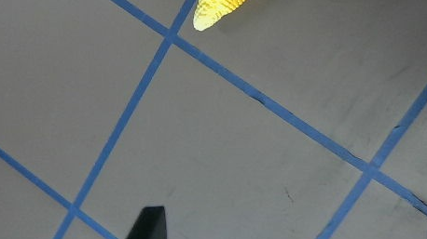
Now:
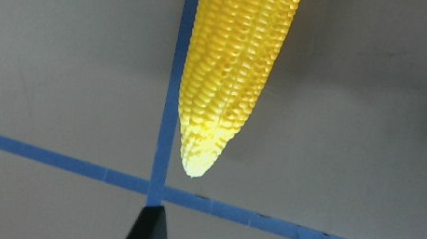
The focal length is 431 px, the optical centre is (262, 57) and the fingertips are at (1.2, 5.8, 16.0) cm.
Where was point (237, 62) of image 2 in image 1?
out of view
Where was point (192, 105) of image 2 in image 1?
out of view
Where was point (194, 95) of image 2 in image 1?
out of view
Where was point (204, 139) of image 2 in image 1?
[210, 8]
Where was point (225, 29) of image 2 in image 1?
out of view
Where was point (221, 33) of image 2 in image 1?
out of view
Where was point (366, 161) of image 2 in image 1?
[297, 57]
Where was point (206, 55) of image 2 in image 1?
out of view
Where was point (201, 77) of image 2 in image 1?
out of view
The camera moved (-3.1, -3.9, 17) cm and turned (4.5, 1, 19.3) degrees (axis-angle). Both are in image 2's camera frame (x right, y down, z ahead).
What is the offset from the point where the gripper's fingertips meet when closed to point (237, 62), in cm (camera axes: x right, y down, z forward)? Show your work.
Match in image 1: out of view, so can't triangulate
Estimated depth ≈ 21.6 cm
Right of the camera = (x − centre x) × depth ÷ focal length = (237 − 262) × 21.6 ÷ 431 = -1.3 cm
Down from the camera = (y − centre y) × depth ÷ focal length = (62 − 57) × 21.6 ÷ 431 = 0.3 cm
From the fingertips = (right, down, depth) − fingertips = (-1.3, 0.3, 21.6) − (1.2, 5.8, 16.0) = (-2.5, -5.5, 5.6) cm
If I closed now, would that point be between the fingertips? no
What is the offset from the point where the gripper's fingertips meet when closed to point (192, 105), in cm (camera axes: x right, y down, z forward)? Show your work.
Match in image 1: out of view, so can't triangulate
Estimated depth ≈ 22.4 cm
Right of the camera = (x − centre x) × depth ÷ focal length = (192 − 262) × 22.4 ÷ 431 = -3.6 cm
Down from the camera = (y − centre y) × depth ÷ focal length = (105 − 57) × 22.4 ÷ 431 = 2.5 cm
From the fingertips = (right, down, depth) − fingertips = (-3.6, 2.5, 22.4) − (1.2, 5.8, 16.0) = (-4.8, -3.3, 6.4) cm
If I closed now, would that point be between the fingertips? no
